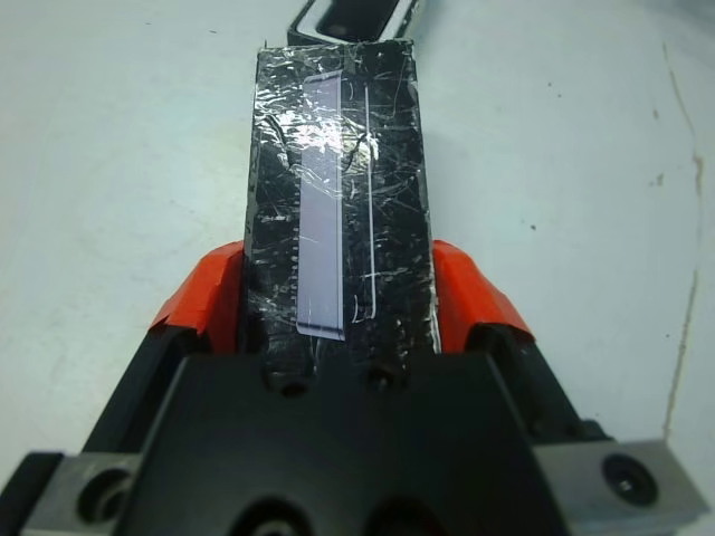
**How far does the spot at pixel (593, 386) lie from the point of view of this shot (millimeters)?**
121 millimeters

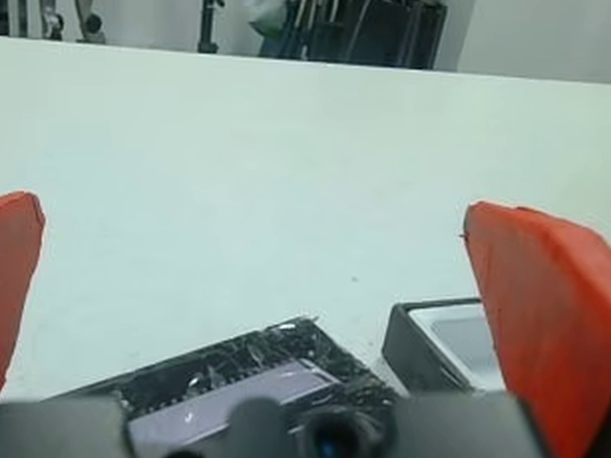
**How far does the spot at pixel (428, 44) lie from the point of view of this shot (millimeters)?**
1420 millimeters

